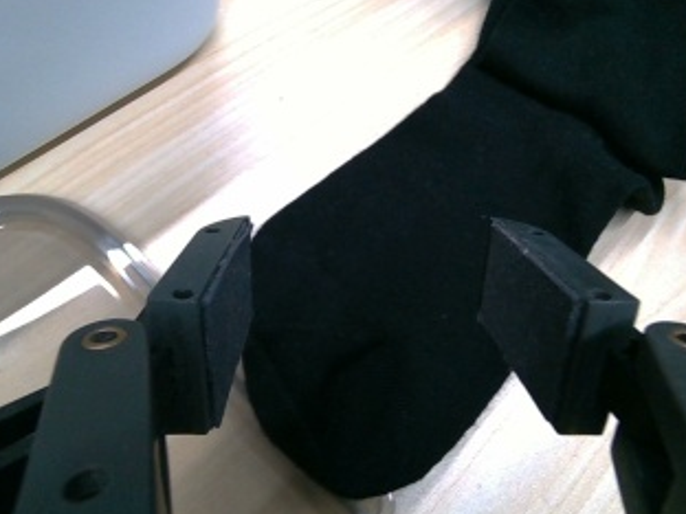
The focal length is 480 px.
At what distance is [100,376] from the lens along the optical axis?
60 millimetres

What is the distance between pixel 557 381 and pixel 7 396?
128 mm

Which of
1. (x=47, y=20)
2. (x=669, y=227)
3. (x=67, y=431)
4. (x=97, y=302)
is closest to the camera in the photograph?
(x=67, y=431)

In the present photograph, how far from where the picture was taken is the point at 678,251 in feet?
0.57

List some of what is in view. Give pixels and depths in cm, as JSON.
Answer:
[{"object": "sock", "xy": [399, 343], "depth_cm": 14.2}]

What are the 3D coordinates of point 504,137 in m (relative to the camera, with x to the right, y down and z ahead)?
(0.060, -0.045, 0.178)

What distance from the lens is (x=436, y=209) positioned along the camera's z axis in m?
0.16

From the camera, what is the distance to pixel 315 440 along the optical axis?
128mm

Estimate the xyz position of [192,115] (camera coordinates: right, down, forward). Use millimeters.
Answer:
(-51, -48, 159)

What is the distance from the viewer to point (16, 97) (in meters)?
0.12

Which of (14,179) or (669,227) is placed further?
(669,227)

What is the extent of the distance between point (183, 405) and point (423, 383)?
8.2 centimetres

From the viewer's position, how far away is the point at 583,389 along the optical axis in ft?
0.25

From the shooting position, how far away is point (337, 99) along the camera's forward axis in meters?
0.17

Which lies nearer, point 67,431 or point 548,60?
point 67,431

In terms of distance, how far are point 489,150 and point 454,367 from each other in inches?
3.21

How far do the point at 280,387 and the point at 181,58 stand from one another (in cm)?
11.2

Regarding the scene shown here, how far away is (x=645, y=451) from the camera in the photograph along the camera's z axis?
6.6 centimetres
